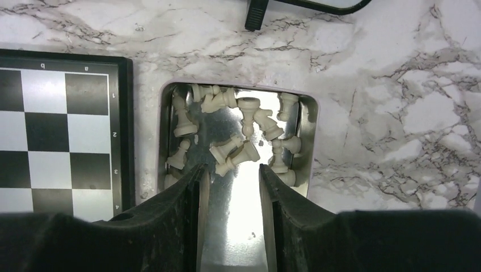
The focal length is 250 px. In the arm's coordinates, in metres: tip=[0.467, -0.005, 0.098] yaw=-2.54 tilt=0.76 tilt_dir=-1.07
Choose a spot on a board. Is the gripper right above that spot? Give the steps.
Board: at (67, 107)
Spot straight below the gripper: (229, 150)
Gap right in the image ≈ -0.128 m
Gap up in the image ≈ 0.039 m
Image right, in the arm's axes = (cos(yaw), sin(yaw)) = (cos(-2.54), sin(-2.54)) = (-0.824, -0.566)
Image up, in the arm's axes = (-sin(yaw), cos(yaw)) = (0.566, -0.824)
Move = gap right × image right + gap up × image up = -0.128 × (-0.824, -0.566) + 0.039 × (0.566, -0.824) = (0.128, 0.040) m
Goal = tip + move = (0.467, -0.005) + (0.128, 0.040) = (0.595, 0.035) m
Distance to move = √(0.128² + 0.040²) = 0.134 m
Lined up (within 0.02 m)? 0.134 ≥ 0.02, so no
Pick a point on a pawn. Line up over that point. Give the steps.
Pawn: at (248, 155)
Spot straight below the gripper: (229, 150)
Gap right in the image ≈ 0.017 m
Gap up in the image ≈ -0.005 m
Image right, in the arm's axes = (cos(yaw), sin(yaw)) = (cos(-2.54), sin(-2.54)) = (-0.824, -0.566)
Image up, in the arm's axes = (-sin(yaw), cos(yaw)) = (0.566, -0.824)
Move = gap right × image right + gap up × image up = 0.017 × (-0.824, -0.566) + (-0.005) × (0.566, -0.824) = (-0.017, -0.006) m
Goal = tip + move = (0.467, -0.005) + (-0.017, -0.006) = (0.450, -0.011) m
Distance to move = √((-0.017)² + (-0.006)²) = 0.018 m
Lined up already (within 0.02 m)? 0.018 < 0.02, so yes
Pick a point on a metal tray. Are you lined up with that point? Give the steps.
Metal tray: at (234, 249)
Spot straight below the gripper: (229, 150)
Gap right in the image ≈ 0.004 m
Gap up in the image ≈ -0.102 m
Image right, in the arm's axes = (cos(yaw), sin(yaw)) = (cos(-2.54), sin(-2.54)) = (-0.824, -0.566)
Image up, in the arm's axes = (-sin(yaw), cos(yaw)) = (0.566, -0.824)
Move = gap right × image right + gap up × image up = 0.004 × (-0.824, -0.566) + (-0.102) × (0.566, -0.824) = (-0.061, 0.082) m
Goal = tip + move = (0.467, -0.005) + (-0.061, 0.082) = (0.406, 0.077) m
Distance to move = √((-0.061)² + 0.082²) = 0.102 m
Lined up (within 0.02 m)? 0.102 ≥ 0.02, so no
